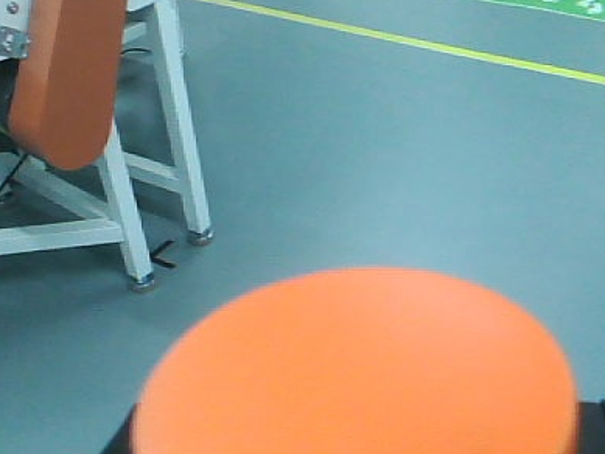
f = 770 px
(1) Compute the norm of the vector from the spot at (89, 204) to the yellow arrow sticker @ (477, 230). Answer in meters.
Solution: This photo doesn't show any yellow arrow sticker.
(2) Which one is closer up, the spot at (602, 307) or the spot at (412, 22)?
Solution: The spot at (602, 307).
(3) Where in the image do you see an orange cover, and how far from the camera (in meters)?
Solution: (76, 30), 1.32m
